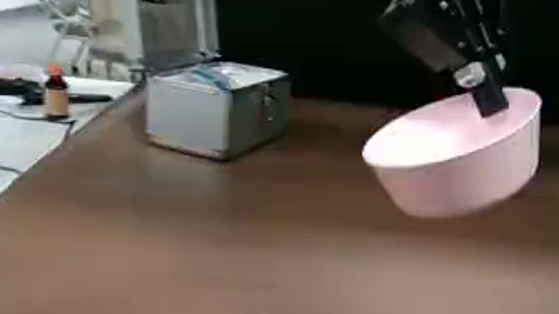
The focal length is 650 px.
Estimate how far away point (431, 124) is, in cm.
50.3
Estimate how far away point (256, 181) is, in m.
1.000
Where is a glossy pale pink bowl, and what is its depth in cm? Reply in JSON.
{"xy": [446, 161], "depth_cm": 39.5}
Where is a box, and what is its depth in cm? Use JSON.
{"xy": [212, 107], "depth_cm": 104.2}
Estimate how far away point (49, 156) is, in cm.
100.0
